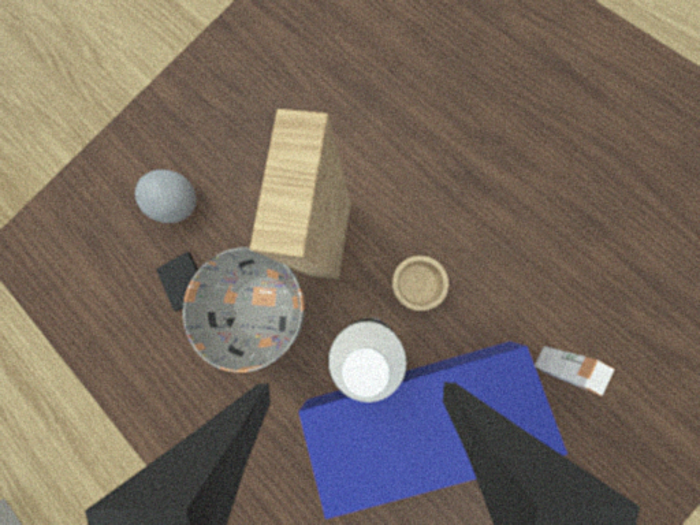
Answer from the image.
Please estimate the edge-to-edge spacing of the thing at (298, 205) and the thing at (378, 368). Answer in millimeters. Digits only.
48
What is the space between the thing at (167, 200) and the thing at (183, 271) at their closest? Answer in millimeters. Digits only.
34
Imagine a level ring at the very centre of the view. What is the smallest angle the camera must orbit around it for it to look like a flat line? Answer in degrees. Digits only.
81
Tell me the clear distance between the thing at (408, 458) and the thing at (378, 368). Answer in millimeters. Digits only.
4
